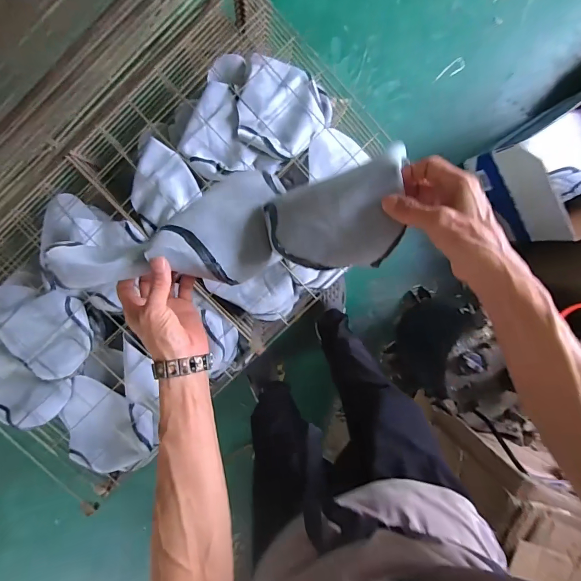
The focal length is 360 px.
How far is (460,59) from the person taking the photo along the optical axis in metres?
1.319

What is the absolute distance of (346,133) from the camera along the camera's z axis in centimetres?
94.9

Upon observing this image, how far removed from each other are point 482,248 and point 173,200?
74.9 centimetres

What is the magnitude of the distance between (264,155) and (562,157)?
3.389 feet

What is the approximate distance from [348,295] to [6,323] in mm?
996

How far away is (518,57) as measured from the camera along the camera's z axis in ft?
4.429

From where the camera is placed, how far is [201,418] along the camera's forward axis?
393 mm

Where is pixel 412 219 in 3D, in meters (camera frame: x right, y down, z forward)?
(0.118, -0.069, 0.354)

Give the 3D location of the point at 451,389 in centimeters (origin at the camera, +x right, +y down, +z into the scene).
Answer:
(43.2, 26.6, 97.7)

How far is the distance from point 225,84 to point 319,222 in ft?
2.198

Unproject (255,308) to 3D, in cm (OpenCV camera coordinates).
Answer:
(-9.1, 4.6, 93.2)

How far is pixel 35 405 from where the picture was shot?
0.912m

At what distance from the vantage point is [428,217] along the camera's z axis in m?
0.338

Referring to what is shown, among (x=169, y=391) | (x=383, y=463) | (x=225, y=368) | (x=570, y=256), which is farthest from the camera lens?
(x=570, y=256)

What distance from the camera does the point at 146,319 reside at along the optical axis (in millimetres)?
382

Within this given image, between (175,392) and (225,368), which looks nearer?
(175,392)

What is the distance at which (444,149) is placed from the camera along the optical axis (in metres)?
1.360

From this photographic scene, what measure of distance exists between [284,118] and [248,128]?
0.091 metres

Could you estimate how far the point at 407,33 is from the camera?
129.0 cm

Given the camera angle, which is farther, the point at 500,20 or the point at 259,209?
the point at 500,20

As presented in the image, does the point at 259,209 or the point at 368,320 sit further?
the point at 368,320

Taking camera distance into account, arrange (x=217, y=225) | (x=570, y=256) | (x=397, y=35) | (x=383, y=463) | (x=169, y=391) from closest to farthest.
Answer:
(x=169, y=391)
(x=217, y=225)
(x=383, y=463)
(x=570, y=256)
(x=397, y=35)

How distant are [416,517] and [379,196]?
0.405m
